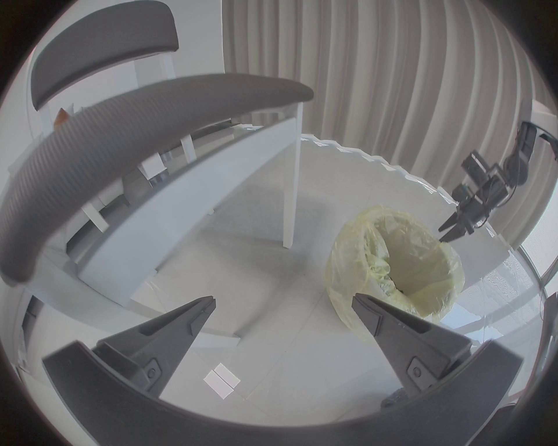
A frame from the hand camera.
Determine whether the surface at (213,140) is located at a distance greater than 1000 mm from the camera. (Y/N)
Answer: Y
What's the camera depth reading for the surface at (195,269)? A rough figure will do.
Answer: 476 mm
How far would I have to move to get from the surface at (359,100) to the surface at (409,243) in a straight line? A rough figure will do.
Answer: 1159 mm
